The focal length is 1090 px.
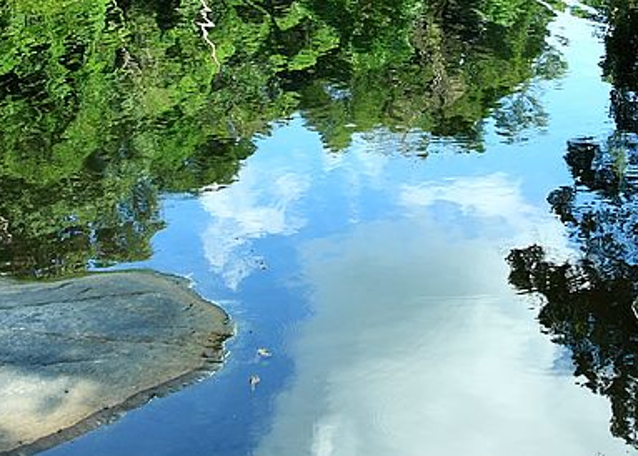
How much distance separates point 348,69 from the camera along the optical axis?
32.0 ft

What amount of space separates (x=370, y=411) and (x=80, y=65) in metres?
5.84

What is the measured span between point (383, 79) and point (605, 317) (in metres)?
4.29

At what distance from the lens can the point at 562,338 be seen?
5555 mm

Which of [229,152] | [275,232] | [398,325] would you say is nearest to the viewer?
[398,325]

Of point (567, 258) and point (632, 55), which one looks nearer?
point (567, 258)

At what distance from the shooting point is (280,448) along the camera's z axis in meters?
4.73

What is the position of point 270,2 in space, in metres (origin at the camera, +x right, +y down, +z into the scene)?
(-0.52, -2.47, 11.88)

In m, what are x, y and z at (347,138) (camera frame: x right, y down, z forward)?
(0.22, -0.68, 8.27)

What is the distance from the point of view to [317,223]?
692cm

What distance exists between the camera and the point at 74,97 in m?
9.04

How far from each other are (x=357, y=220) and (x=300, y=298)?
1.11m

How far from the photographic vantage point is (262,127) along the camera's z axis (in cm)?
856

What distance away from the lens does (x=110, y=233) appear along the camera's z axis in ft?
22.1

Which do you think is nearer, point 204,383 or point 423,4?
point 204,383

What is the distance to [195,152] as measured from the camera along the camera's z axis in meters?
8.05

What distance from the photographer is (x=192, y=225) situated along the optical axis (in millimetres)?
6874

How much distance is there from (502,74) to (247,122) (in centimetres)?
243

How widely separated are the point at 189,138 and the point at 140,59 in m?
2.04

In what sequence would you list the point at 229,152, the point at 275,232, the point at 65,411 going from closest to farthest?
the point at 65,411, the point at 275,232, the point at 229,152

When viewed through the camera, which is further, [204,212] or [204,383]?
[204,212]

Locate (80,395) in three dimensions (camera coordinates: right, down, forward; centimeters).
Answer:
(-104, 73, 492)

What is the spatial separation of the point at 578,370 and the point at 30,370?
255 cm
